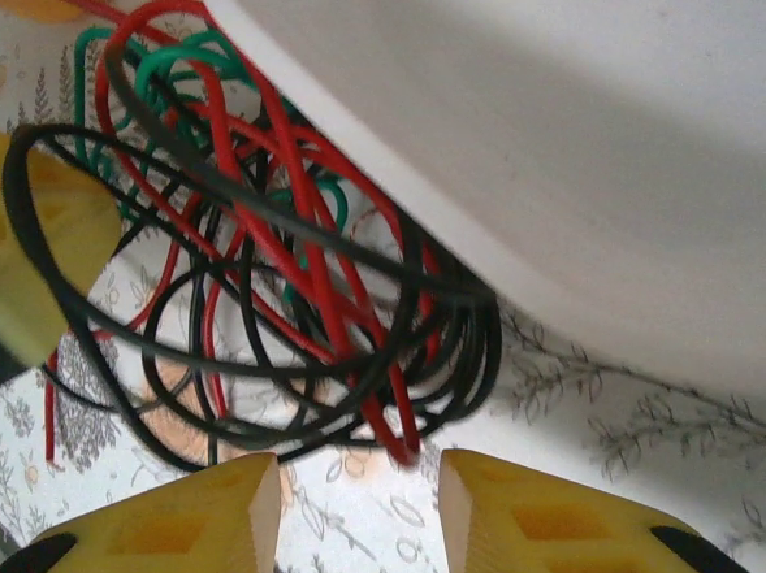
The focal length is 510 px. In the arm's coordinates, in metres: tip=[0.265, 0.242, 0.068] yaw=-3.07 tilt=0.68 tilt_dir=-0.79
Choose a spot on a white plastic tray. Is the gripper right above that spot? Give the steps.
White plastic tray: at (565, 121)
Where the gripper would land: (409, 444)
Offset right in the picture ≈ 0.034 m
Offset up in the picture ≈ 0.077 m
Picture right, in the arm's axes = (cos(yaw), sin(yaw)) = (cos(-3.07), sin(-3.07)) = (-0.997, -0.072)
Picture up, in the arm's axes = (-sin(yaw), cos(yaw)) = (0.072, -0.997)
Move = offset right × picture right + offset up × picture up = 0.034 × (-0.997, -0.072) + 0.077 × (0.072, -0.997) = (-0.028, -0.079) m
Target = tip + move = (0.265, 0.242) + (-0.028, -0.079) = (0.237, 0.163) m
Distance to move = √((-0.028)² + (-0.079)²) = 0.084 m
Lined up (within 0.02 m)? 0.084 ≥ 0.02, so no
